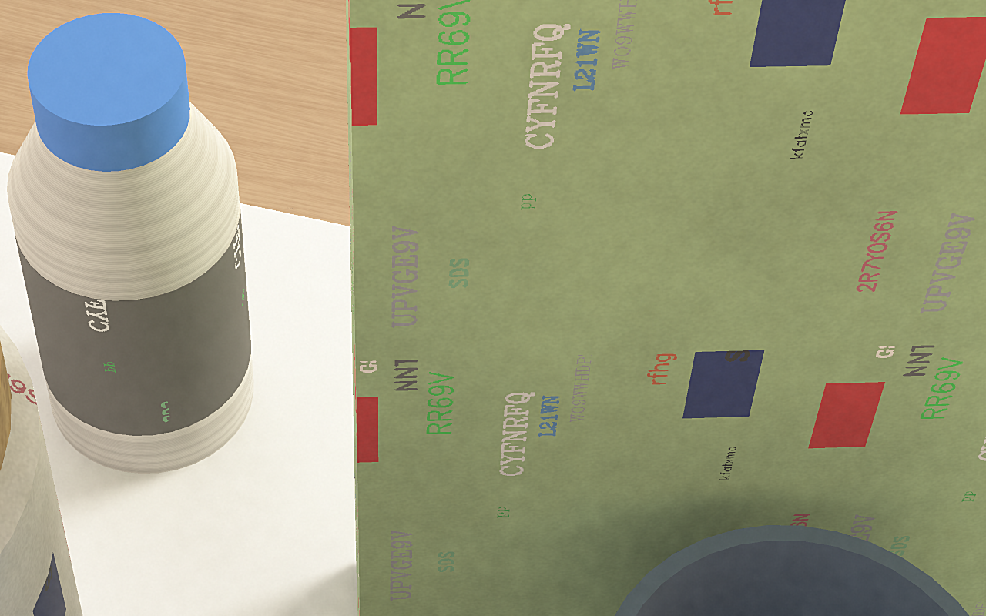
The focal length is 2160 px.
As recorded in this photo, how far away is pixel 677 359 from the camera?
336 millimetres

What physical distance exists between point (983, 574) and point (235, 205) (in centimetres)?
16.5

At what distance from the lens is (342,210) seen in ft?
5.210

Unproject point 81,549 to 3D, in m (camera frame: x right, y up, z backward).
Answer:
(-0.090, -0.052, -0.470)

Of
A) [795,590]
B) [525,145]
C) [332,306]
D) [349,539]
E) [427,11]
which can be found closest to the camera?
[427,11]

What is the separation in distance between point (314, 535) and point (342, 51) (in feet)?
4.076

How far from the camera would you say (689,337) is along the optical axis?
1.087 feet

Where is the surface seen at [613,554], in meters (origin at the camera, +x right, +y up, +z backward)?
(0.021, -0.043, -0.380)

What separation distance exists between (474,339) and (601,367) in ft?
0.072

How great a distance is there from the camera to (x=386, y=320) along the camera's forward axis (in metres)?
0.323

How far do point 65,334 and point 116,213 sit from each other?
39 millimetres

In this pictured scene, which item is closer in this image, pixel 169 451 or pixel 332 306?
pixel 169 451

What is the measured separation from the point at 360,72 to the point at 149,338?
17.5 centimetres

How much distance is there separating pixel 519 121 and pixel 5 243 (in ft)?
0.857

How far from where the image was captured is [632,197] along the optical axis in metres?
0.304

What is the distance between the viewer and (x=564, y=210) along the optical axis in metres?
0.306

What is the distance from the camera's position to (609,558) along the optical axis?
15.02 inches

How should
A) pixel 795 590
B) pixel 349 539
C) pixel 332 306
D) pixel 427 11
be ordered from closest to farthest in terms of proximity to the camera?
pixel 427 11, pixel 795 590, pixel 349 539, pixel 332 306

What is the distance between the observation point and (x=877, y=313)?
33.0cm

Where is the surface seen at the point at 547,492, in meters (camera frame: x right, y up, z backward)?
(0.009, -0.031, -0.363)

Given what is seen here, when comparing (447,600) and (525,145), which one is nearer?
(525,145)

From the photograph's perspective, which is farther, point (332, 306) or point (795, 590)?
point (332, 306)

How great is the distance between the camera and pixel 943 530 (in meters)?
0.381
